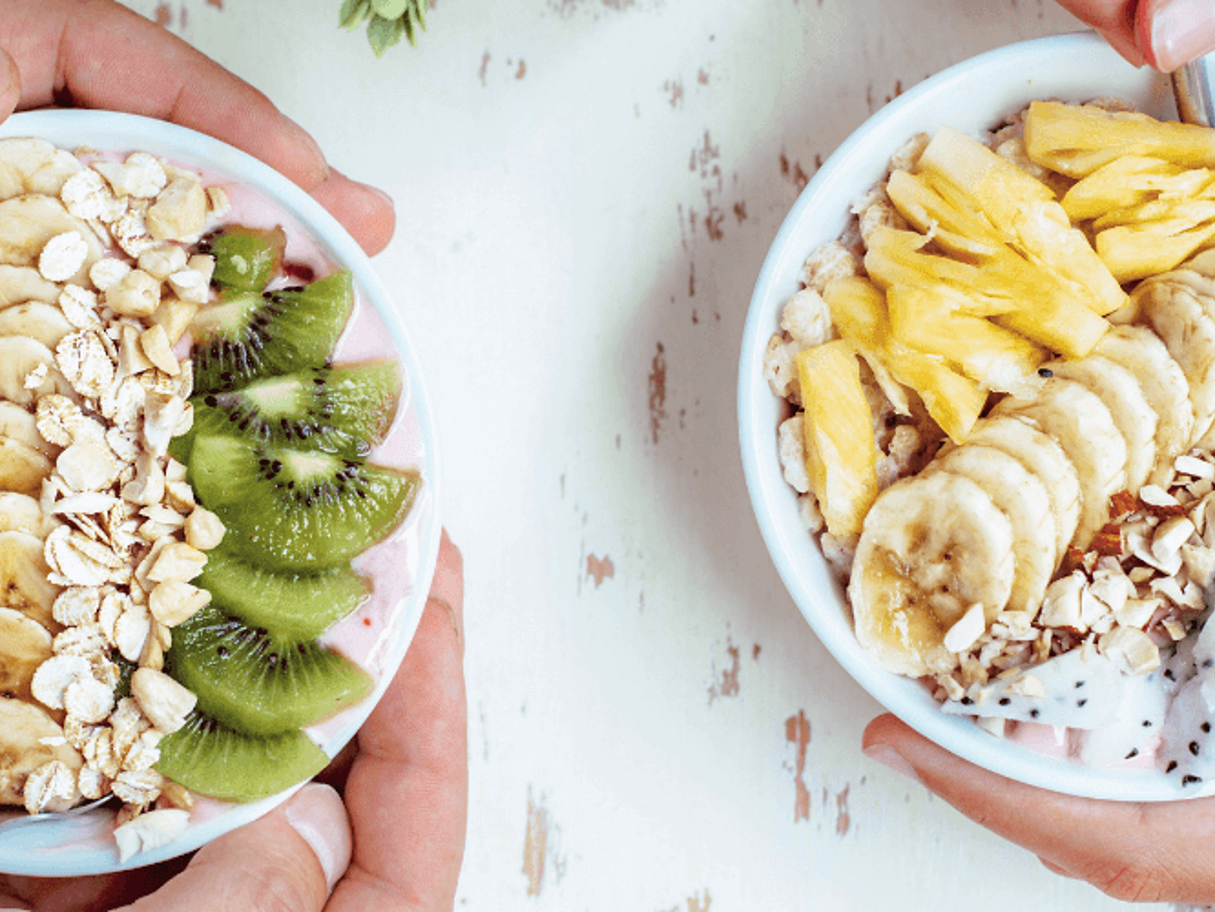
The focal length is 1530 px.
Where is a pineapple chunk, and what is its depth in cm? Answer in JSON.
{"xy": [1122, 139], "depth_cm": 27.1}
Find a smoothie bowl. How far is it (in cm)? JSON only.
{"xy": [1124, 420], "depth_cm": 26.4}
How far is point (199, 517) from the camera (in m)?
0.261
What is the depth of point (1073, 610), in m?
0.267
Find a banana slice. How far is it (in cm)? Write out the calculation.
Position in the image: (929, 568)
Edge pixels: (887, 666), (965, 478)
Size in the image = sqrt((965 - 887)**2 + (666 - 478)**2) = 204 px
Actual size ~ 3.6 cm
Depth = focal length * actual size / size in the image = 1530 * 3.6 / 204 = 27.0 cm
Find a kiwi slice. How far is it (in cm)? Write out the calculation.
Position in the image: (296, 502)
Edge pixels: (190, 484), (407, 513)
Size in the image = sqrt((407 - 190)**2 + (513 - 484)**2) = 219 px
Actual size ~ 3.8 cm
Depth = focal length * actual size / size in the image = 1530 * 3.8 / 219 = 26.5 cm
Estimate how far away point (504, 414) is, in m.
0.319
